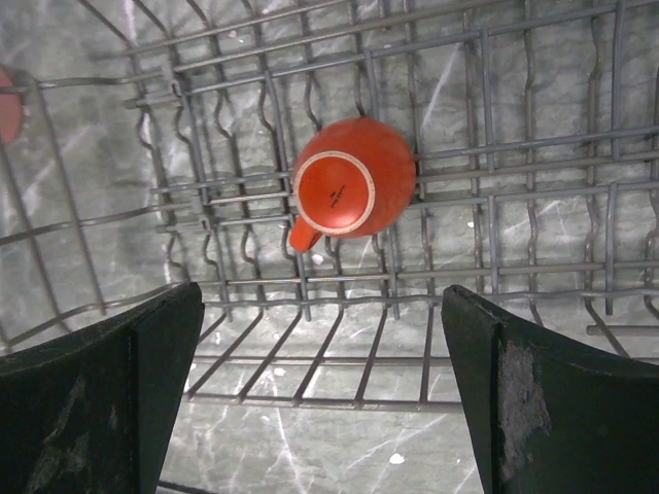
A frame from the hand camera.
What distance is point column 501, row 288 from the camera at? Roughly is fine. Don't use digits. Twenty-four centimetres.
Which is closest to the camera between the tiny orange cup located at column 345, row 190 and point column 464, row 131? The tiny orange cup located at column 345, row 190.
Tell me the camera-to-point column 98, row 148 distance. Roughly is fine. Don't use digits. Twenty-eight centimetres.
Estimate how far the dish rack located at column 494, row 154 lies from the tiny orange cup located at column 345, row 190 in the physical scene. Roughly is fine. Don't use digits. Ten centimetres.
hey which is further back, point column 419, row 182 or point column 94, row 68 Point column 94, row 68.
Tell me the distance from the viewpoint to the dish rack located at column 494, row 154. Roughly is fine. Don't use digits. Twenty-two centimetres.
